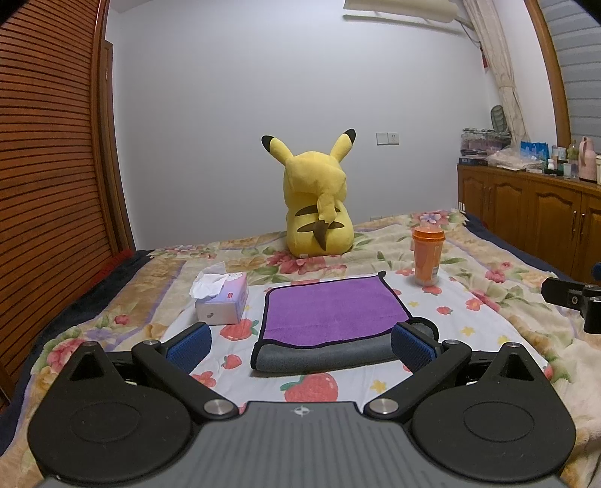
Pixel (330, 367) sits 41.1 centimeters from the camera.
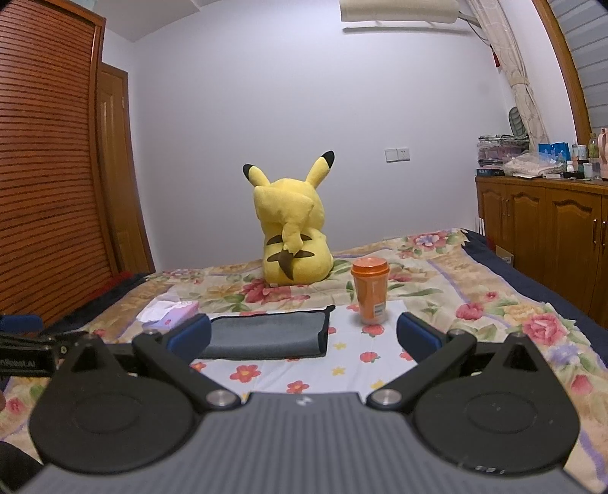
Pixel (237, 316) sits 70.8 centimeters from the camera.
